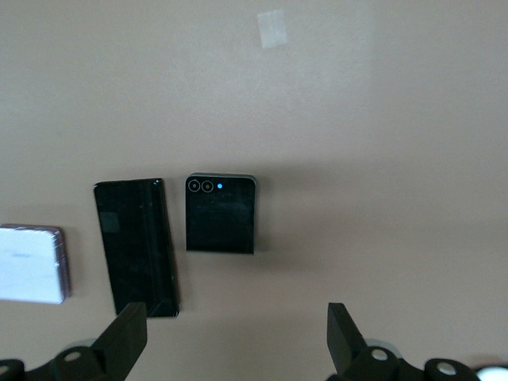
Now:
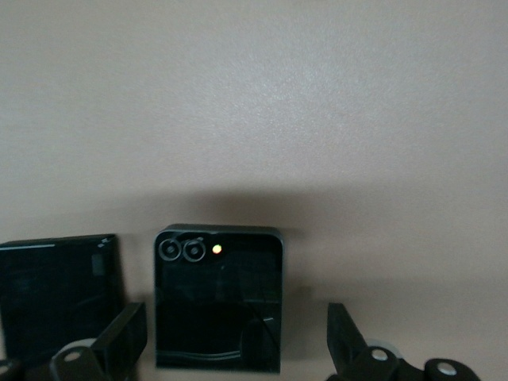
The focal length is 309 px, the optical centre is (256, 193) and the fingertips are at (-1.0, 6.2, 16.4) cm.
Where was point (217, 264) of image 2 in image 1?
[220, 194]
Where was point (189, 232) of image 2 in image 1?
[204, 176]
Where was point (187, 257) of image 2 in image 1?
[203, 190]
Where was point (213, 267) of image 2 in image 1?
[217, 195]
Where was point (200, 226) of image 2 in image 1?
[210, 174]
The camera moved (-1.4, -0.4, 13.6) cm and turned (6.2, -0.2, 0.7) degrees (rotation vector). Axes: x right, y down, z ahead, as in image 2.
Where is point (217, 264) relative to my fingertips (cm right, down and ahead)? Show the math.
Match in image 1: (220, 194)
Lens distortion: small
Corrected for the turn = (220, 194) rotated by (-6.2, 0.2, -0.7) degrees = (221, 228)
Disparity in y = 228 − 264 = -36 px
Pixels from centre = 228 − 193 = 35 px
Depth = (focal length × move down − pixels from centre × move ahead) / disparity = (309 × (-0.4) − 35 × 13.6) / (-36) = (-123.6 − 476) / (-36) = -599.6 / (-36) = 16.7 cm
Right of the camera = (x − centre x) × depth / focal length = (217 − 256) × 16.7 / 309 = -2.1 cm
Down from the camera = (y − centre y) × depth / focal length = (264 − 193) × 16.7 / 309 = 3.8 cm
From the fingertips = (right, down, depth) − fingertips = (-2.1, 3.8, 16.7) − (-1.0, 6.2, 16.4) = (-1.1, -2.4, 0.3) cm
Between the fingers? no
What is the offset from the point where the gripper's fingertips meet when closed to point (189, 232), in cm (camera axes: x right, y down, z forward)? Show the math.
Match in image 1: (204, 176)
Lens distortion: small
Corrected for the turn = (204, 176) rotated by (-6.2, 0.2, -0.7) degrees = (205, 210)
Disparity in y = 210 − 232 = -22 px
Pixels from centre = 210 − 193 = 17 px
Depth = (focal length × move down − pixels from centre × move ahead) / disparity = (309 × (-0.4) − 17 × 13.6) / (-22) = (-123.6 − 231.2) / (-22) = -354.8 / (-22) = 16.1 cm
Right of the camera = (x − centre x) × depth / focal length = (189 − 256) × 16.1 / 309 = -3.5 cm
Down from the camera = (y − centre y) × depth / focal length = (232 − 193) × 16.1 / 309 = 2.0 cm
From the fingertips = (right, down, depth) − fingertips = (-3.5, 2.0, 16.1) − (-1.0, 6.2, 16.4) = (-2.5, -4.2, -0.3) cm
Between the fingers? no
